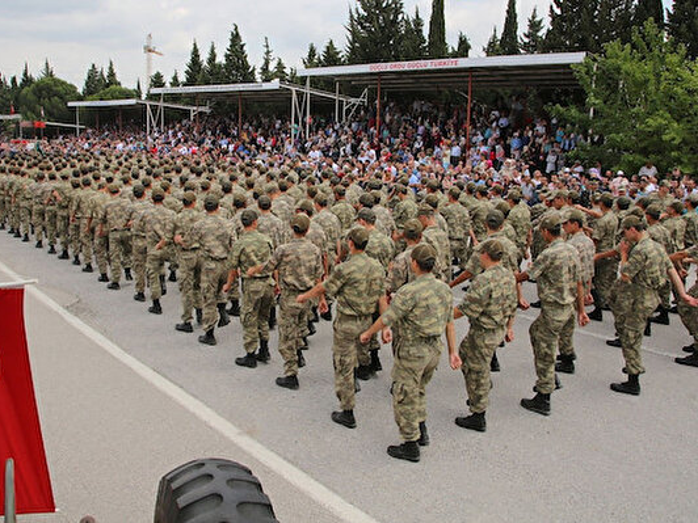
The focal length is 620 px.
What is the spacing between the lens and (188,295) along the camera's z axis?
8300 millimetres

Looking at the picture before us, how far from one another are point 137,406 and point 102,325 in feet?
9.53

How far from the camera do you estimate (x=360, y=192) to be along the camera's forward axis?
13027 millimetres

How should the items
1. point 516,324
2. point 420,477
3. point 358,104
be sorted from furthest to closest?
point 358,104 → point 516,324 → point 420,477

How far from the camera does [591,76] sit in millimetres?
18480

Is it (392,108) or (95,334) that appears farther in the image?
(392,108)

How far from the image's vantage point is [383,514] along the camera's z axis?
4334mm

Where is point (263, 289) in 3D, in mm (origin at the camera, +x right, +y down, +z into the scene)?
(-989, 316, 7029)

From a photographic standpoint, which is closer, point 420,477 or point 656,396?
point 420,477

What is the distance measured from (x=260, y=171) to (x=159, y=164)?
240 inches

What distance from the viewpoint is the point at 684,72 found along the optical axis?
16.9m

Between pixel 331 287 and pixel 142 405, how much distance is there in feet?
6.98

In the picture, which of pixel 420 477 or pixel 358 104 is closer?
pixel 420 477

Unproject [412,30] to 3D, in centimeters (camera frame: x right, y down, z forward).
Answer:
(383, -1404, 3791)

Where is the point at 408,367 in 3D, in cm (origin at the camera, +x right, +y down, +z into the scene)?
(49, 88, 514)

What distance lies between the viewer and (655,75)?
17837mm

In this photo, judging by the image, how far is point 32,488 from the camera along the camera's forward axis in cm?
325

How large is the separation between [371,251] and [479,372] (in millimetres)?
2456

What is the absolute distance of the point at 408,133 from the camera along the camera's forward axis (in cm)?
2576

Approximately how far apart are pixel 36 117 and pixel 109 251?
65232 millimetres

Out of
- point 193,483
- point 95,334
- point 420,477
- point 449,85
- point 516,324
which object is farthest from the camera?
point 449,85

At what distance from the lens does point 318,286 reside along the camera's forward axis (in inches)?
232

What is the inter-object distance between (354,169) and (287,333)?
11513mm
